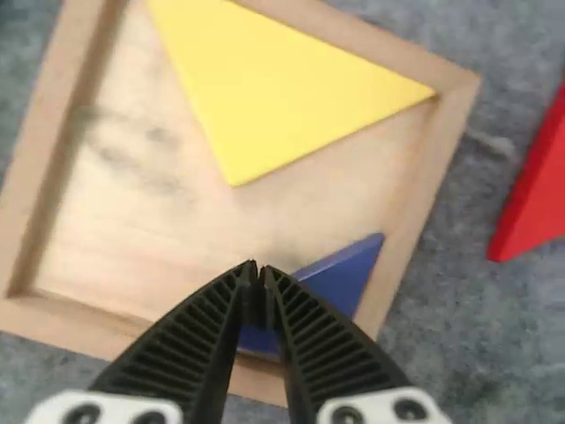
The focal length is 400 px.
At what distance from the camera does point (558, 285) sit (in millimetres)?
148

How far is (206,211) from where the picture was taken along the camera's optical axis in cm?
12.8

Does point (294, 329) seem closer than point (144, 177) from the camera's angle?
Yes

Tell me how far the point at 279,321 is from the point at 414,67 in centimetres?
8.7

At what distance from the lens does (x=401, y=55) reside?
0.406 feet

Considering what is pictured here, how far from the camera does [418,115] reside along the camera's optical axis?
0.132 m

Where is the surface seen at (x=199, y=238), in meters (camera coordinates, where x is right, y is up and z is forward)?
(-0.025, -0.010, 0.129)

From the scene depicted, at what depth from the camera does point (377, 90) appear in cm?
12.6

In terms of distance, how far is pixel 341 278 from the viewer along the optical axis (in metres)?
0.132

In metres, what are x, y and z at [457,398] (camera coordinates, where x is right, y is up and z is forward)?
(0.066, -0.071, 0.149)

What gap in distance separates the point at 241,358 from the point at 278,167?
0.065 m

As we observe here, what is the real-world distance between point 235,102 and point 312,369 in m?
0.078

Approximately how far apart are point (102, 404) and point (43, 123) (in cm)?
8.5

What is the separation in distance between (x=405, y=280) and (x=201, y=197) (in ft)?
0.250

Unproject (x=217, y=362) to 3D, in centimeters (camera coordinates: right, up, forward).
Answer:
(-1.4, -3.6, 9.3)

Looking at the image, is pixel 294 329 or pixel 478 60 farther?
pixel 478 60

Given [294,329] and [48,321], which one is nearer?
[294,329]

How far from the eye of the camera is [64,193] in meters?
0.123

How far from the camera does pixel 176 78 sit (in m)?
0.122

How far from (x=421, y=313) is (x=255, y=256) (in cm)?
6.3

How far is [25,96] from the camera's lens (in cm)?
12.1
